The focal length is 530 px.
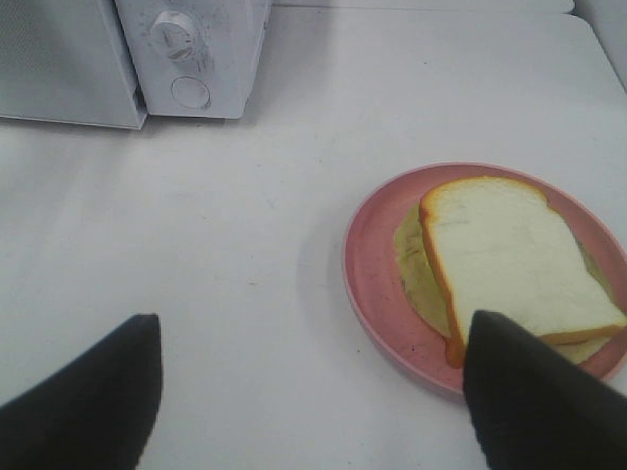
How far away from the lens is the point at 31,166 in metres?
0.496

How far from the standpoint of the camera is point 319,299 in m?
0.409

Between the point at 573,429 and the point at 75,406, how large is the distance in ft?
0.240

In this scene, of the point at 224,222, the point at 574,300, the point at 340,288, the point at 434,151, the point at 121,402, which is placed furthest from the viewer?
the point at 434,151

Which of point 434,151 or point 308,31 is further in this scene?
point 308,31

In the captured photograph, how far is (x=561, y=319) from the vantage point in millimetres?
345

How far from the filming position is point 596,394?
85 millimetres

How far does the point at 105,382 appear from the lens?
9.0cm

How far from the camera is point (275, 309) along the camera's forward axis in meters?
0.404

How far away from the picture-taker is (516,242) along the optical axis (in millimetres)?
377

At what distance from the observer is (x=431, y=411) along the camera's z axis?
35.8 cm

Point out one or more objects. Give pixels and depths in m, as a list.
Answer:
- pink plate [372, 266]: 0.418 m
- sandwich [505, 249]: 0.373 m

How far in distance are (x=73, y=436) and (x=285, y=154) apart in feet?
1.444

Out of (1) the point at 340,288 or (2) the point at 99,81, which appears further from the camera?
(2) the point at 99,81

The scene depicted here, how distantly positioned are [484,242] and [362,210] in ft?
0.328

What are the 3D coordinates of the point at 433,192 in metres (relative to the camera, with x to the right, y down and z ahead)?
(0.091, -0.032, 0.402)

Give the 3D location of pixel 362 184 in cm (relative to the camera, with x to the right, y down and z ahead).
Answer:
(4.5, -4.7, 48.3)

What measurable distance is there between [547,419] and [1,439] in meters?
0.080
